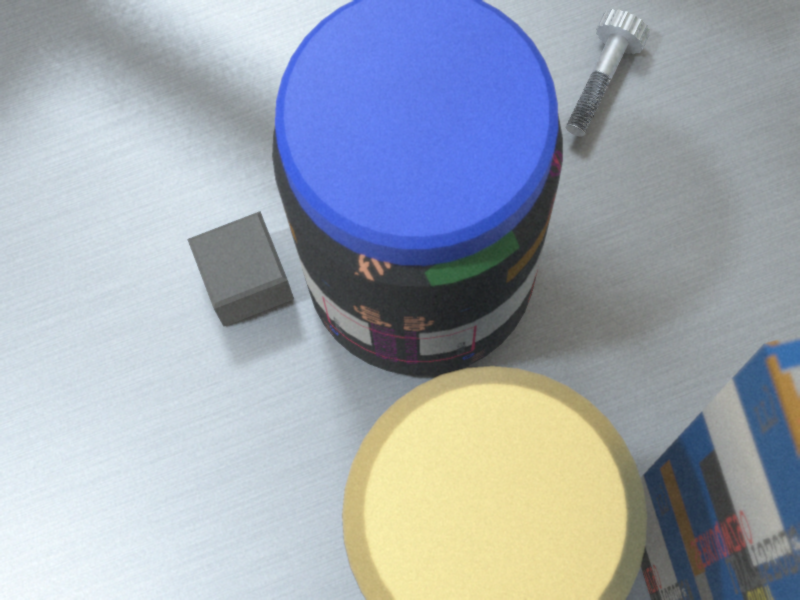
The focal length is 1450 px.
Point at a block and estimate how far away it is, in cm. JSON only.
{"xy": [240, 269], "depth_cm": 38.0}
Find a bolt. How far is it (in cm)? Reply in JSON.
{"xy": [617, 42], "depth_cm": 40.7}
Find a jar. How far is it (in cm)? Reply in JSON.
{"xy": [418, 177], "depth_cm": 28.9}
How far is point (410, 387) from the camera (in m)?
0.392
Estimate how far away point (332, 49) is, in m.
0.297
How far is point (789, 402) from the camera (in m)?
0.213
